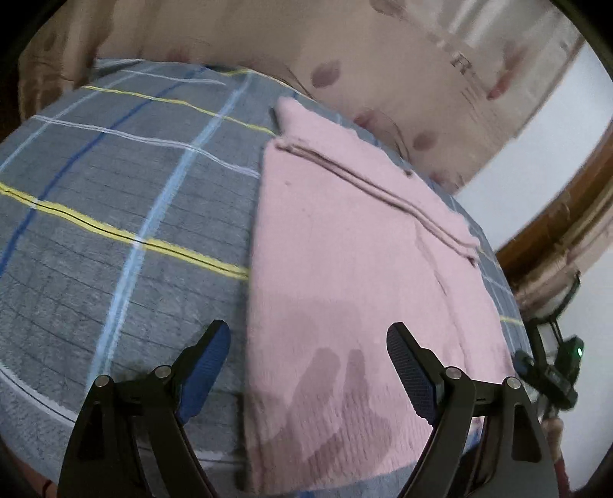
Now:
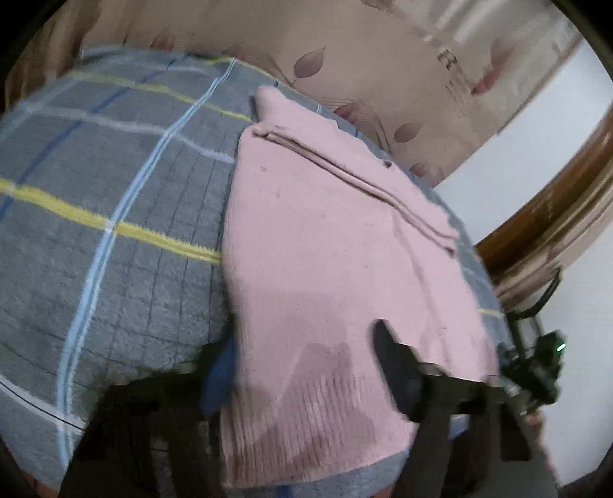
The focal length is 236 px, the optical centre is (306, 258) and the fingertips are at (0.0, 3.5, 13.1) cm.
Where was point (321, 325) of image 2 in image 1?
[343, 335]
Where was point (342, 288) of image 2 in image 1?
[365, 300]
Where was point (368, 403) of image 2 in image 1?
[385, 407]
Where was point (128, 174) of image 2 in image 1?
[153, 190]
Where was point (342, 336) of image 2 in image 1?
[362, 344]
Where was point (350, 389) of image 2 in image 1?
[366, 393]
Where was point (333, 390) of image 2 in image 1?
[349, 395]
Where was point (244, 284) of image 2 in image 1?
[269, 298]
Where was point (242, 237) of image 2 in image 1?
[268, 252]
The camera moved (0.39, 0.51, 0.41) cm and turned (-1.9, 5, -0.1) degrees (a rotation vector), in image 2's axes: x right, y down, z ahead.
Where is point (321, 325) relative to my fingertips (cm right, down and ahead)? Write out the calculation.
Same point in image 1: (343, 335)
Lens distortion: small
With the camera's turn undone = (343, 335) rotated by (1.9, -5, 0.1) degrees = (322, 326)
Disparity in x = 322 - 321 = 1 px, too small to triangulate
Depth ≈ 14.6 cm
Right of the camera ≈ 0.9 cm
Down from the camera ≈ 4.3 cm
From the fingertips = (right, down, depth) - fingertips = (0.9, 4.3, 14.6) - (0.0, 3.5, 13.1) = (0.9, 0.8, 1.5) cm
If I closed now, would that point be between the fingertips? maybe
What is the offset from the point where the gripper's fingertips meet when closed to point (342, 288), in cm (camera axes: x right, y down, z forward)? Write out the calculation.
Same point in image 1: (365, 300)
Lens distortion: small
With the camera's turn undone = (365, 300) rotated by (1.9, -5, 0.1) degrees = (343, 291)
Disparity in y = 291 - 288 = 3 px, too small to triangulate
Depth ≈ 17.6 cm
Right of the camera = (x - centre x) · depth / focal length = (342 - 306) · 17.6 / 236 = 2.7 cm
Down from the camera = (y - centre y) · depth / focal length = (288 - 258) · 17.6 / 236 = 2.2 cm
From the fingertips = (right, down, depth) - fingertips = (2.7, 2.2, 17.6) - (0.0, 3.5, 13.1) = (2.7, -1.3, 4.5) cm
If I closed now, would that point be between the fingertips? no
